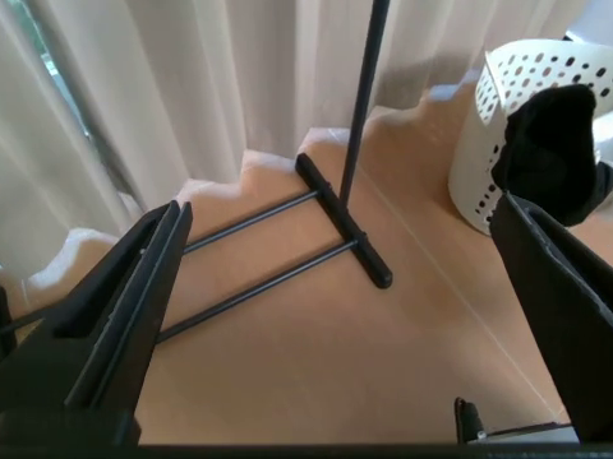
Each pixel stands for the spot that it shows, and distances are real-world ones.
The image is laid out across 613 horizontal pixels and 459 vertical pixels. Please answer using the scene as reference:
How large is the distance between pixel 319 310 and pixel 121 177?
49.0 cm

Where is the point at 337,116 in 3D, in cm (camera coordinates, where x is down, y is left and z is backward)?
(-30.3, -8.4, -111.5)

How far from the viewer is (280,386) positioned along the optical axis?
0.822 m

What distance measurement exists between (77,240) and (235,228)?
1.196 ft

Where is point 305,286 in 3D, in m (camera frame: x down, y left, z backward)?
(0.128, 0.002, -0.936)

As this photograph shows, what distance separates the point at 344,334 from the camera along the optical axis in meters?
0.881

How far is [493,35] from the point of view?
117.4cm

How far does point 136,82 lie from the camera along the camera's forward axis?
718 millimetres

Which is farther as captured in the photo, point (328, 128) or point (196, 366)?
point (328, 128)

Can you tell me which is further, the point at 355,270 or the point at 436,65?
the point at 436,65

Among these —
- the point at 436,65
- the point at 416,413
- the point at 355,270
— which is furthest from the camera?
the point at 436,65

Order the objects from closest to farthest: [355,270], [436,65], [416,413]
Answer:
[416,413], [355,270], [436,65]

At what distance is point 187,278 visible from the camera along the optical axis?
933 mm

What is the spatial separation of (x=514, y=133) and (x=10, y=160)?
875mm

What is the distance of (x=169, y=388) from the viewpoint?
0.814 metres

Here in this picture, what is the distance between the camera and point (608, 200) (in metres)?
0.752

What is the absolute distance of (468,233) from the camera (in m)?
1.022

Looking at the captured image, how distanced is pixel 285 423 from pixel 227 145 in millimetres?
587

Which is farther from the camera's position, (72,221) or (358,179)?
(358,179)

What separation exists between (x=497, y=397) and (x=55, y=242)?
0.985 metres

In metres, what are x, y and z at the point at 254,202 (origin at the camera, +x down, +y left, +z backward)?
(-0.070, 0.131, -1.054)

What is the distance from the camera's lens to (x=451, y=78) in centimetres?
124.1

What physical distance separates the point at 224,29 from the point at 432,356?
76.2 centimetres
